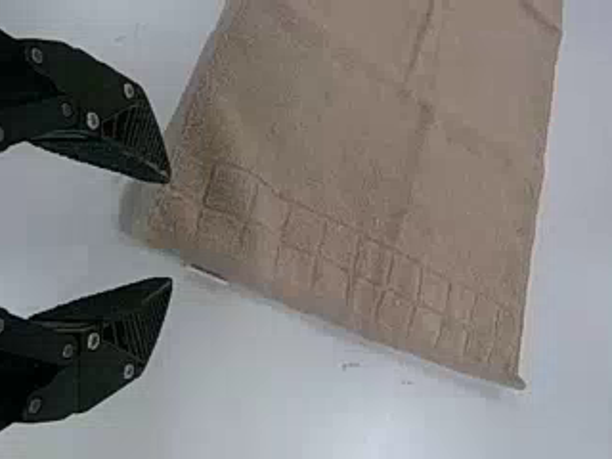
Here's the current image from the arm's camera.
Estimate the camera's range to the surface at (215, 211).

Looks like 27.3 cm.

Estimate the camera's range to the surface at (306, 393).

Looks like 28.0 cm.

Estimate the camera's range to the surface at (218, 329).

Looks like 26.4 cm.

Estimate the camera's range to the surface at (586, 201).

Looks like 44.4 cm.

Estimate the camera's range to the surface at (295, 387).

Looks like 27.8 cm.

